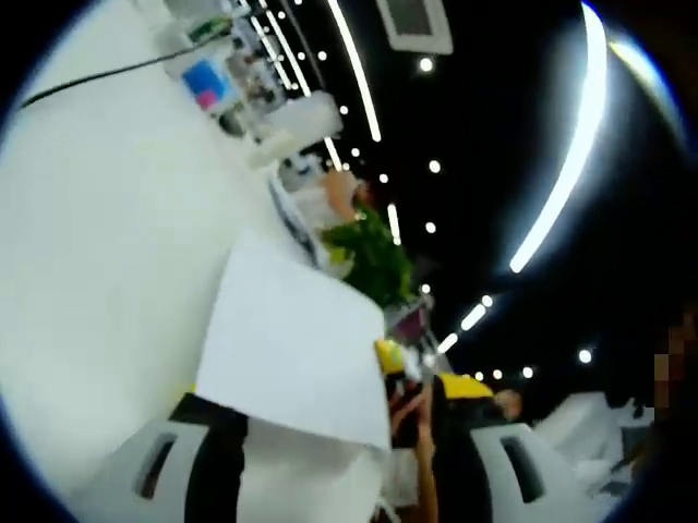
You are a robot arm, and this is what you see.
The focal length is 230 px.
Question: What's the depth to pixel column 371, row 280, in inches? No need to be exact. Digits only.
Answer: 24

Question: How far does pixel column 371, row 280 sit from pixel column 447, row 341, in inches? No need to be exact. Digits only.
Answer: 229

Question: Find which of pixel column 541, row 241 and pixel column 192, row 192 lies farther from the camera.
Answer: pixel column 541, row 241

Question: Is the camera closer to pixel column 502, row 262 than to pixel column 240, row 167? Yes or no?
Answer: No

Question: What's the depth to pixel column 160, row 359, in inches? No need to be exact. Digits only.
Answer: 3

